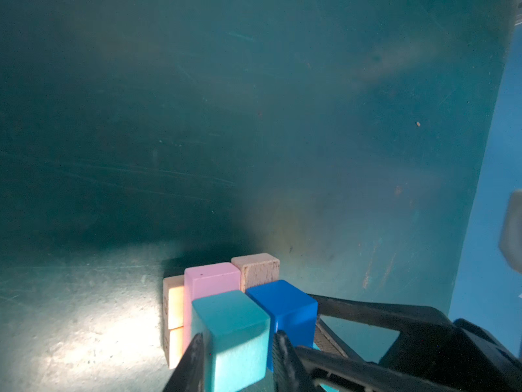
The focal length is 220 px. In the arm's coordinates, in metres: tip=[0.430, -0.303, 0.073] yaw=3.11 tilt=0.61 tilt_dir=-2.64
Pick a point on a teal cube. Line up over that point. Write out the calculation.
Teal cube: at (234, 332)
Going straight down, the gripper lands at: (234, 337)
Error right in the image ≈ 0.000 m
Error up in the image ≈ 0.002 m
Image right, in the arm's axes = (cos(yaw), sin(yaw)) = (cos(3.11), sin(3.11)) = (-1.000, 0.032)
Image up, in the arm's axes = (-sin(yaw), cos(yaw)) = (-0.032, -1.000)
Move = error right × image right + error up × image up = 0.000 × (-1.000, 0.032) + 0.002 × (-0.032, -1.000) = (0.000, -0.002) m
Target = tip + move = (0.430, -0.303) + (0.000, -0.002) = (0.430, -0.305) m
Distance to move = √(0.000² + (-0.002)²) = 0.002 m
Lined up before moving (within 0.02 m)? 0.002 < 0.02, so yes
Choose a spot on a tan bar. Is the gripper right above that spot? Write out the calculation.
Tan bar: at (256, 271)
Going straight down, the gripper lands at: (234, 337)
Error right in the image ≈ 0.031 m
Error up in the image ≈ 0.011 m
Image right, in the arm's axes = (cos(yaw), sin(yaw)) = (cos(3.11), sin(3.11)) = (-1.000, 0.032)
Image up, in the arm's axes = (-sin(yaw), cos(yaw)) = (-0.032, -1.000)
Move = error right × image right + error up × image up = 0.031 × (-1.000, 0.032) + 0.011 × (-0.032, -1.000) = (-0.031, -0.010) m
Target = tip + move = (0.430, -0.303) + (-0.031, -0.010) = (0.399, -0.313) m
Distance to move = √((-0.031)² + (-0.010)²) = 0.033 m
Lined up (within 0.02 m)? 0.033 ≥ 0.02, so no
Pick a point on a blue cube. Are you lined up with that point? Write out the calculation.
Blue cube: at (285, 305)
Going straight down, the gripper lands at: (234, 337)
Error right in the image ≈ 0.034 m
Error up in the image ≈ 0.001 m
Image right, in the arm's axes = (cos(yaw), sin(yaw)) = (cos(3.11), sin(3.11)) = (-1.000, 0.032)
Image up, in the arm's axes = (-sin(yaw), cos(yaw)) = (-0.032, -1.000)
Move = error right × image right + error up × image up = 0.034 × (-1.000, 0.032) + 0.001 × (-0.032, -1.000) = (-0.034, 0.000) m
Target = tip + move = (0.430, -0.303) + (-0.034, 0.000) = (0.396, -0.303) m
Distance to move = √((-0.034)² + 0.000²) = 0.034 m
Lined up (within 0.02 m)? 0.034 ≥ 0.02, so no
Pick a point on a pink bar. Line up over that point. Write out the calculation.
Pink bar: at (212, 280)
Going straight down, the gripper lands at: (234, 337)
Error right in the image ≈ 0.002 m
Error up in the image ≈ 0.013 m
Image right, in the arm's axes = (cos(yaw), sin(yaw)) = (cos(3.11), sin(3.11)) = (-1.000, 0.032)
Image up, in the arm's axes = (-sin(yaw), cos(yaw)) = (-0.032, -1.000)
Move = error right × image right + error up × image up = 0.002 × (-1.000, 0.032) + 0.013 × (-0.032, -1.000) = (-0.002, -0.013) m
Target = tip + move = (0.430, -0.303) + (-0.002, -0.013) = (0.428, -0.316) m
Distance to move = √((-0.002)² + (-0.013)²) = 0.013 m
Lined up before moving (within 0.02 m)? 0.013 < 0.02, so yes
